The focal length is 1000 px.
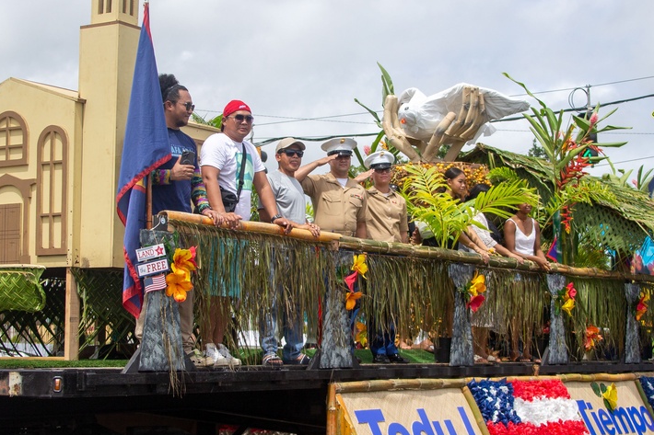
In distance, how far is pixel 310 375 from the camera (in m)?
5.96

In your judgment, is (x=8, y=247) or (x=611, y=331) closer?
(x=8, y=247)

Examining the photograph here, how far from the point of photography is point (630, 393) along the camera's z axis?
29.5 ft

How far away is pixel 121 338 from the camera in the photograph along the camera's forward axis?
7.27m

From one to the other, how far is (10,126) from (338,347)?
279cm

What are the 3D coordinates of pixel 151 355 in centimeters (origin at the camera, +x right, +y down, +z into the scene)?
(-91, 72, 517)

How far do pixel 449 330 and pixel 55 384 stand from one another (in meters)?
3.51

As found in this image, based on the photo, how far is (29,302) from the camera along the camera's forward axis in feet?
22.5

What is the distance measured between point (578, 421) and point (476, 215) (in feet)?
6.40

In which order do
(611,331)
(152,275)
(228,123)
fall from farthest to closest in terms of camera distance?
(611,331)
(228,123)
(152,275)

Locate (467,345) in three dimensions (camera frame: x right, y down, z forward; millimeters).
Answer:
(1049, 956, 7380)

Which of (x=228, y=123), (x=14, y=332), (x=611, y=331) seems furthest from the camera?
(x=611, y=331)

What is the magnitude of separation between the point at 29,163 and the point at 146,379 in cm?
239

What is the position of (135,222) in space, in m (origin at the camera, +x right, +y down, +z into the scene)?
(-1.08, 0.03, 5.65)

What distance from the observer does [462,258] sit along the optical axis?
741 cm

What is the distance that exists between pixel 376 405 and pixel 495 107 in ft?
16.0

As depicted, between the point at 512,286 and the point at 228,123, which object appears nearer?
the point at 228,123

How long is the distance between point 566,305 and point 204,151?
3.73 m

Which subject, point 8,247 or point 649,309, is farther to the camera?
point 649,309

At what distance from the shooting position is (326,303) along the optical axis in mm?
6339

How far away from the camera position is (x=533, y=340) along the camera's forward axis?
338 inches

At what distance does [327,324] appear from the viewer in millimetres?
6323

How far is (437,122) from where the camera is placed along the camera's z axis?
33.1 feet
